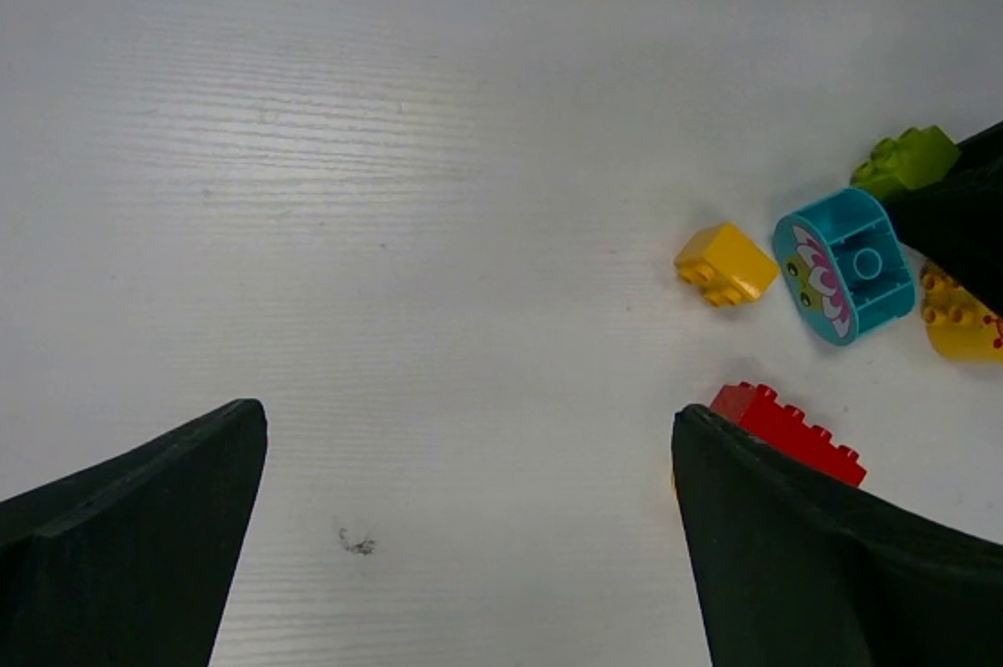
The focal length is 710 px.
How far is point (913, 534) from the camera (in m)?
0.079
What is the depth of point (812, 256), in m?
0.305
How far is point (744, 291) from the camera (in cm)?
29.5
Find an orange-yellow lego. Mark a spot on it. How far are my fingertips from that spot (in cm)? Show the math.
Where the fingertips would meet: pixel (462, 417), depth ≈ 14.9 cm
Orange-yellow lego: pixel (722, 262), depth ≈ 29.3 cm
Ahead = object depth − fingertip depth = 29.3 − 14.9 = 14.4 cm
Right of the fingertips ≈ 10.3 cm
Down from the fingertips ≈ -4.8 cm
Total distance = √(ahead² + right² + down²) = √(14.4² + 10.3² + (-4.8)²) = 18.3 cm
